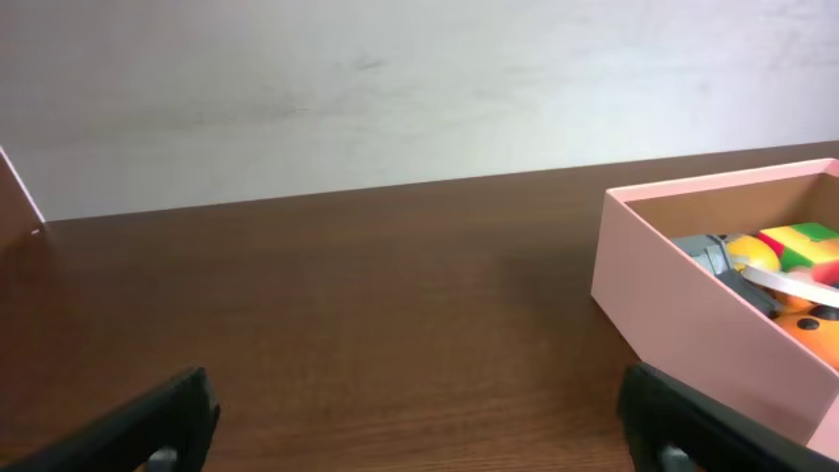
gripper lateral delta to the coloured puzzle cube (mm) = right by 294
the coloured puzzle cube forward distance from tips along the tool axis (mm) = 219
